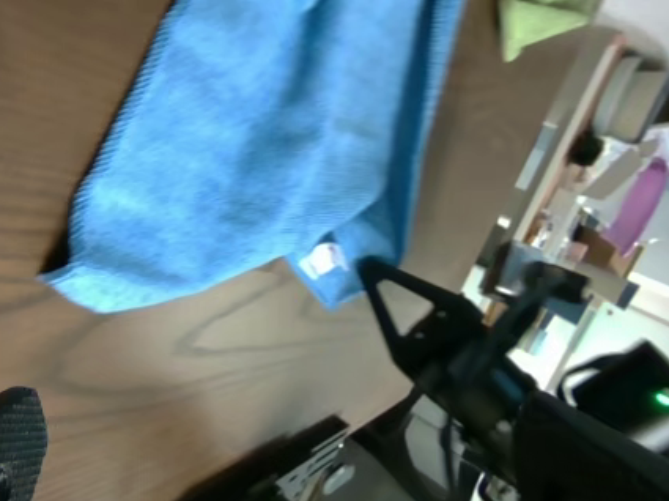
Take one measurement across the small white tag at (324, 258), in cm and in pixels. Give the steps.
Real span ≈ 3.2 cm
Edge pixels: (300, 267), (342, 253)
Span in the image = √((342 - 300)² + (267 - 253)²) = 44 px
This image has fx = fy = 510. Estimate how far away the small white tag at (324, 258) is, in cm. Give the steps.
Depth = focal length · real span / span in the image = 510 · 3.2 / 44 = 37.1 cm
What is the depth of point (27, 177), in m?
0.192
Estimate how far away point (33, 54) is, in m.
0.174
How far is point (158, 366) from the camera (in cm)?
31.2
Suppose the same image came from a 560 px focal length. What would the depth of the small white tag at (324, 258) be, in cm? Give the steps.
Depth = focal length · real span / span in the image = 560 · 3.2 / 44 = 40.7 cm
